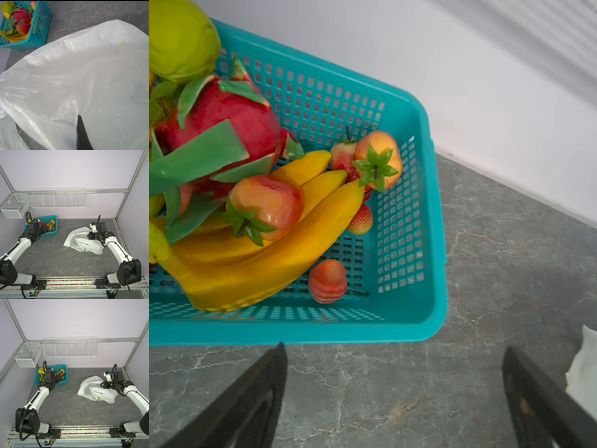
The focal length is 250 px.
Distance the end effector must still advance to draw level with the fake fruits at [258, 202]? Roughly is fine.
The fake fruits at [258, 202]: 5 inches.
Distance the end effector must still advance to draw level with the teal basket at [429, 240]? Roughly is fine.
The teal basket at [429, 240]: 6 inches.
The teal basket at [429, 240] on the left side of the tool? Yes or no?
No
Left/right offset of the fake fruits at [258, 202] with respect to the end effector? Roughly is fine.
Something like 4 inches to the left.
